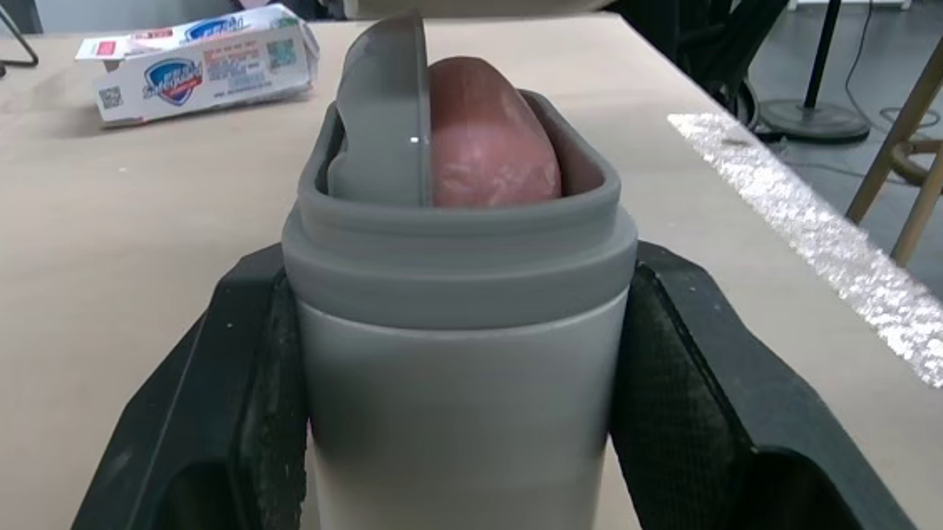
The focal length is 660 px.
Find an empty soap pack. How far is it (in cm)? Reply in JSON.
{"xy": [203, 59], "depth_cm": 34.3}
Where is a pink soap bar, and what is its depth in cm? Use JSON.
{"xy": [491, 131], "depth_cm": 7.5}
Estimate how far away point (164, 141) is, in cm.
32.6
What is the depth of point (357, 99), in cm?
7.6
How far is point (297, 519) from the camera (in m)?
0.073
